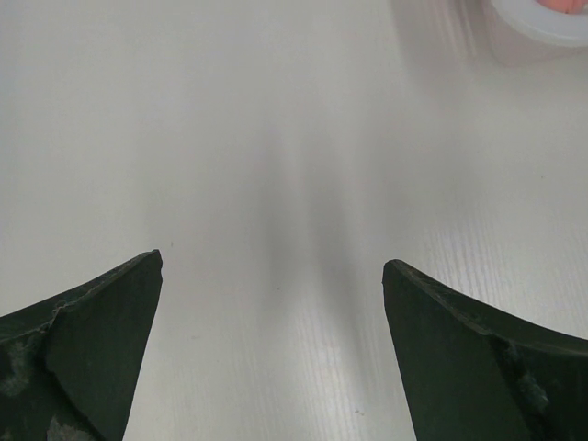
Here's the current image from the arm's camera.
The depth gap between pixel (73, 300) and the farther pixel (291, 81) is 8.4 in.
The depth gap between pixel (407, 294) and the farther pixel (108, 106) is 8.3 in.
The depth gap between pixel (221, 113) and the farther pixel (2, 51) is 1.9 in.
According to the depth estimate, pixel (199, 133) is 12.4 in from the camera.
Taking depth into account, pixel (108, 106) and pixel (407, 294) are 12.2 in apart.
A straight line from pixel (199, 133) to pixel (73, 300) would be 9.4 in long.
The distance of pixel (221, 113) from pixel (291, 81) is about 2.4 in.
